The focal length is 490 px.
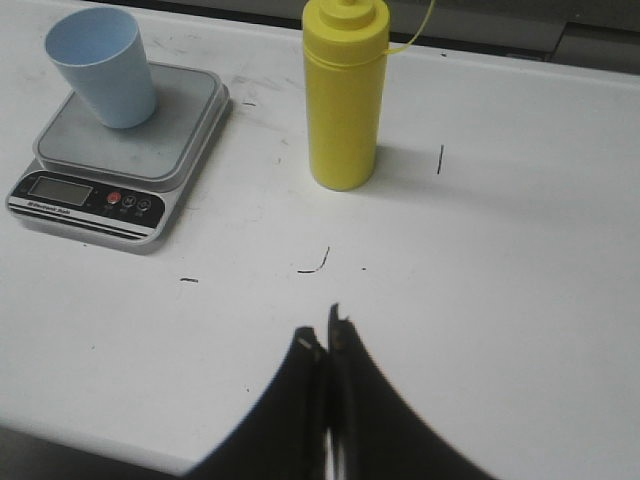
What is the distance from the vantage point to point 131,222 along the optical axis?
0.42 metres

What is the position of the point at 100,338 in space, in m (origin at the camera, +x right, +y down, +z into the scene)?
(-0.170, 0.086, 0.389)

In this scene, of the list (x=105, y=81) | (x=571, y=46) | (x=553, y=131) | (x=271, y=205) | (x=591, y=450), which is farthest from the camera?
(x=571, y=46)

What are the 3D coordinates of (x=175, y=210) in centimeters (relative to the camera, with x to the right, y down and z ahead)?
(-13.0, -1.6, 45.4)

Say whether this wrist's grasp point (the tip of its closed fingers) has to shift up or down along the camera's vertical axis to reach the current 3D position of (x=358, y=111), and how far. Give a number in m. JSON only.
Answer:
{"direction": "up", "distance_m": 0.123}

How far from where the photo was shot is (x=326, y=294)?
0.41 m

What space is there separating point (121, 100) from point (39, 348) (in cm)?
21.1

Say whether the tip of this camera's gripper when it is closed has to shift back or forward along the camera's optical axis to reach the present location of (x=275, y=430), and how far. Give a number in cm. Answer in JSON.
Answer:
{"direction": "back", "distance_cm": 4.4}

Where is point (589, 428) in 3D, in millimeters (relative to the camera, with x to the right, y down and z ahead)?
(192, 141, 350)

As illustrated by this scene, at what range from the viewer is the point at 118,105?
428 millimetres

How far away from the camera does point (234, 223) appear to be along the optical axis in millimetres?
447

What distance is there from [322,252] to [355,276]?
3.7 cm

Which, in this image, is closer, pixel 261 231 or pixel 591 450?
pixel 591 450

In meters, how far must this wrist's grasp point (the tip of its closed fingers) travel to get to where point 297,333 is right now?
0.27

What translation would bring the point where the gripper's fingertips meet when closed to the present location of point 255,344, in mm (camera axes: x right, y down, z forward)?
(-51, 59, 269)

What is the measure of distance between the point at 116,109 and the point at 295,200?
175 millimetres

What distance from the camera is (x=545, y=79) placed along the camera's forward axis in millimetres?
549

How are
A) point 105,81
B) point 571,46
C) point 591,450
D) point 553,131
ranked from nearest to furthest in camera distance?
point 591,450 < point 105,81 < point 553,131 < point 571,46

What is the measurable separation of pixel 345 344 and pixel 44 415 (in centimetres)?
34.5

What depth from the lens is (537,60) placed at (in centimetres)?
57.0

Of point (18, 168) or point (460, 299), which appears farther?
point (18, 168)

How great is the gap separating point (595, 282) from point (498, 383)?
0.421 feet

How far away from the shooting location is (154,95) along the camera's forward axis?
0.46m

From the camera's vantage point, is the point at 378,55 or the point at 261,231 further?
the point at 261,231

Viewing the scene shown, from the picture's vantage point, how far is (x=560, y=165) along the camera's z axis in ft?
1.58

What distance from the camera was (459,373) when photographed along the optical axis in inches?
14.66

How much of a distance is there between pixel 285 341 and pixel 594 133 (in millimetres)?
377
